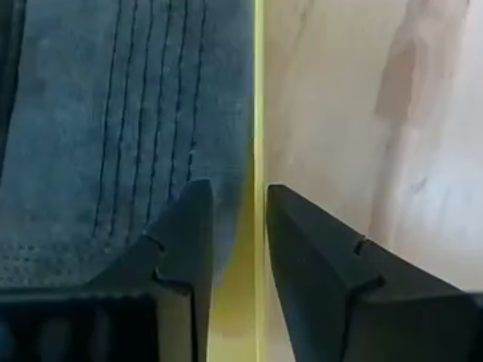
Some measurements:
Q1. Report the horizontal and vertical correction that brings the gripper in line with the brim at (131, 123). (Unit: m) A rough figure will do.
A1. left: 0.03, up: 0.01

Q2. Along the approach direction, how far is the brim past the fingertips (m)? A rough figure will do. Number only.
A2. 0.02

